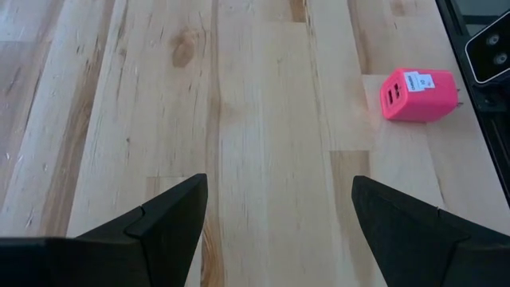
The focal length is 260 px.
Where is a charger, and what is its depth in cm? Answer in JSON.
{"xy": [418, 94], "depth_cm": 18.4}
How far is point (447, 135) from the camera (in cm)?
21.1
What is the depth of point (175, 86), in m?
0.21
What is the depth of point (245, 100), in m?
0.21
